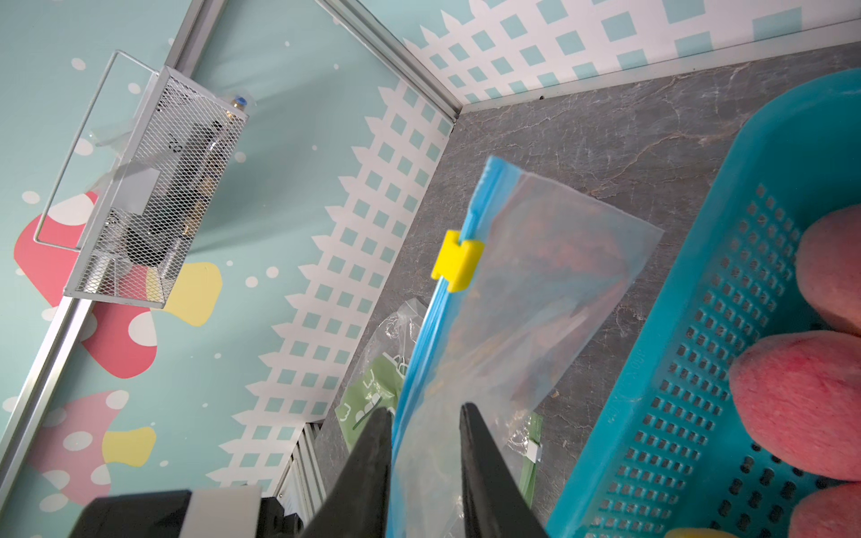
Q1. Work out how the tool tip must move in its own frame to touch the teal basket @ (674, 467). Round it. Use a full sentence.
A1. Move the gripper 16 centimetres to the right, 12 centimetres down and 6 centimetres forward.

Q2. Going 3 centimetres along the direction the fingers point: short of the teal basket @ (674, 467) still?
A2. yes

